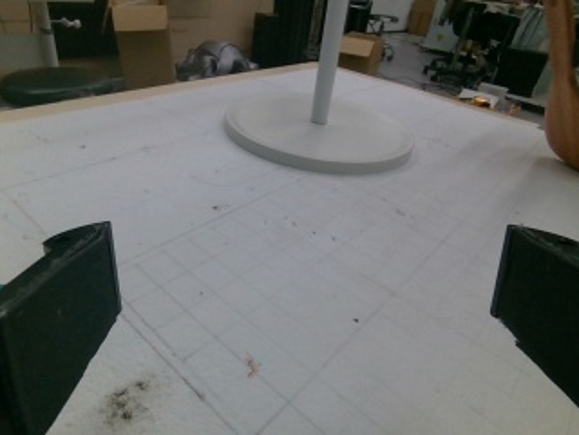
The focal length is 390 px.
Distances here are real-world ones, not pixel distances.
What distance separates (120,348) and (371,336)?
0.126 metres

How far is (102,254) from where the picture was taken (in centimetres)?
8.2

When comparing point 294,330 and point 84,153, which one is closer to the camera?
point 294,330

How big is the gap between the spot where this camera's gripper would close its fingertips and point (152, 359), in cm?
10.9

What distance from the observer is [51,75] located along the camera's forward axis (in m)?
1.175

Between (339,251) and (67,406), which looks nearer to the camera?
(67,406)

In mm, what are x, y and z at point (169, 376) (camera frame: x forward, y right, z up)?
(172, -54, -71)

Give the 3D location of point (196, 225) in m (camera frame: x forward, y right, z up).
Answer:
(0.271, -0.065, -0.006)

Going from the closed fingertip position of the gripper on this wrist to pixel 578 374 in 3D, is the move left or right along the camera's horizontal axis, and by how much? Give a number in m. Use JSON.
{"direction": "right", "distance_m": 0.048}

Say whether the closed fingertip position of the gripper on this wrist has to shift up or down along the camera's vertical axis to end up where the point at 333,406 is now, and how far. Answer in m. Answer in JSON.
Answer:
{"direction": "down", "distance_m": 0.075}

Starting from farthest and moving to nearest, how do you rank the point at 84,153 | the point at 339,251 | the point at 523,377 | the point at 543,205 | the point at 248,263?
1. the point at 543,205
2. the point at 84,153
3. the point at 339,251
4. the point at 248,263
5. the point at 523,377

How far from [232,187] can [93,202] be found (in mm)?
106

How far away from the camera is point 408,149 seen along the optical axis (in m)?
0.412

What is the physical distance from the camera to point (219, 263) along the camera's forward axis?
24.1 cm

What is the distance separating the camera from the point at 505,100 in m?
3.017

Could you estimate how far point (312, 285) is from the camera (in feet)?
0.775

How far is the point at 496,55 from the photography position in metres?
3.326

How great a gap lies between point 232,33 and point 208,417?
3371mm

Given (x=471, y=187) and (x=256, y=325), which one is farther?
(x=471, y=187)

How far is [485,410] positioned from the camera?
183mm

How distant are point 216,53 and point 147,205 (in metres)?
2.581

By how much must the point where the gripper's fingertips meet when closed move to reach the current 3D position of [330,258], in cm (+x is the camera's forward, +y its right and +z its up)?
(14.7, 2.4, -1.9)

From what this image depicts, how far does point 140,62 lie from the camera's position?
219.5 cm

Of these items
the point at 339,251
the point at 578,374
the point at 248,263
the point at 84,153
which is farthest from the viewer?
the point at 84,153

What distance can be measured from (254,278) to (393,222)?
13.1 centimetres

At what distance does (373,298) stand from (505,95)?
3.459 metres

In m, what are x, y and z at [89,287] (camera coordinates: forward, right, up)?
(0.077, -0.040, -0.014)
